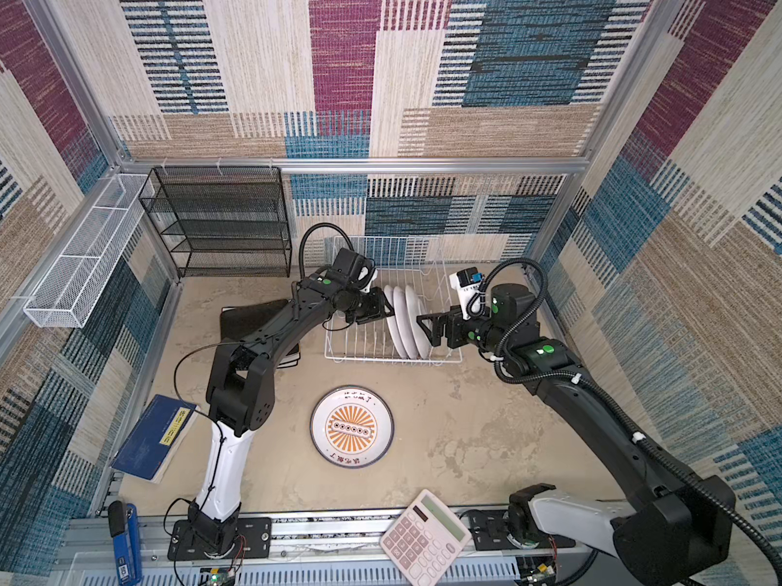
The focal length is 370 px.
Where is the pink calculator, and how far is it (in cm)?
(429, 544), 72.1 cm
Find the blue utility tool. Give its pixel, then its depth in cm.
(126, 546), 71.3 cm
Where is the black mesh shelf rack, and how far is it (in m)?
(213, 220), 1.112 m
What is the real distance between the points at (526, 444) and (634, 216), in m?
0.569
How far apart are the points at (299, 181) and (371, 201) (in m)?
0.214
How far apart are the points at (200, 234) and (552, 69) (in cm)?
100.3
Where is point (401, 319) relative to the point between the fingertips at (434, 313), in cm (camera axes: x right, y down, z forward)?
-5.3, 1.6, 10.2
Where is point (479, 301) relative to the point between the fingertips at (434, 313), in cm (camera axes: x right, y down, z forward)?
5.3, -2.6, -11.3
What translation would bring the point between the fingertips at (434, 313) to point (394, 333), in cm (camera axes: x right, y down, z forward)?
-7.3, 5.0, 9.4
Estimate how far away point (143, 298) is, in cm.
108.2
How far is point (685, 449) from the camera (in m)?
0.719
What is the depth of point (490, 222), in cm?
114.9
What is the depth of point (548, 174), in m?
1.017
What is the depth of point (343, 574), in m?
0.713
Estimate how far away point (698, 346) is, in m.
0.685
